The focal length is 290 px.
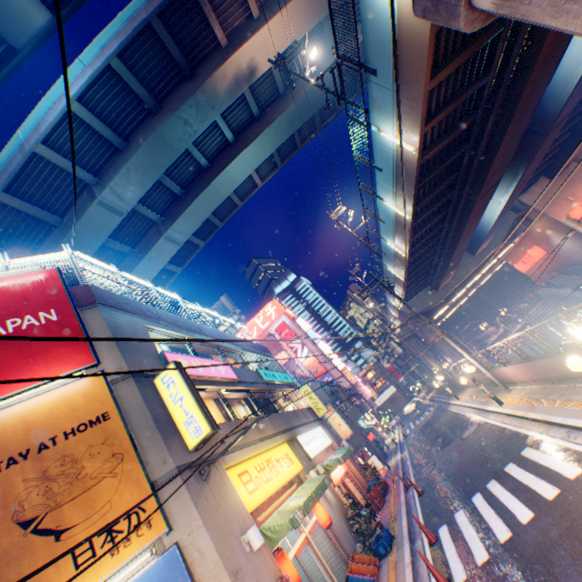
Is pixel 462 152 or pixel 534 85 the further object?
pixel 462 152

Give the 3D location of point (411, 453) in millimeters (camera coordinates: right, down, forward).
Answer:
(9226, 12429, 22281)

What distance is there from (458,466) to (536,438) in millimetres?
4379

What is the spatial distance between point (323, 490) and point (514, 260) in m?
41.9

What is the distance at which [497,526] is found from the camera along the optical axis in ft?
24.6

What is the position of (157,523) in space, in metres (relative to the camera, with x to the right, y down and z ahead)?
(-2.83, 4.93, 6.17)

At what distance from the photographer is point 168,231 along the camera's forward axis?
2316cm

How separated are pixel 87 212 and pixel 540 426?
984 inches

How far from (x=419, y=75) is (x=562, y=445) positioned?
11.6m

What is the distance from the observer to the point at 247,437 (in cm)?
1090

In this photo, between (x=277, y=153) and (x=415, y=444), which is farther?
(x=277, y=153)

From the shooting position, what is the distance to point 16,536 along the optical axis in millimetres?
5480

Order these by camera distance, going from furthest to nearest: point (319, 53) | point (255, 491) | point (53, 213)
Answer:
1. point (319, 53)
2. point (53, 213)
3. point (255, 491)

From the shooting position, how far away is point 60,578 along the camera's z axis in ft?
17.3

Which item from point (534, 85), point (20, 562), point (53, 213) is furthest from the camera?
point (53, 213)

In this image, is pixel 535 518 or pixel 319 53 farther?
pixel 319 53

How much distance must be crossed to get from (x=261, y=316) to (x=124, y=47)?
165ft

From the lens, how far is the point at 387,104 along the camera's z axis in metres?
10.8

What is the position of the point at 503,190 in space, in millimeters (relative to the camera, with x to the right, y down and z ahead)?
(15711, -7435, 21531)

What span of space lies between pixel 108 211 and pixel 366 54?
17.6 m

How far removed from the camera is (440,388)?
1554 inches

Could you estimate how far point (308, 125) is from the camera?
27.2 metres

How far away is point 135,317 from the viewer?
1105cm
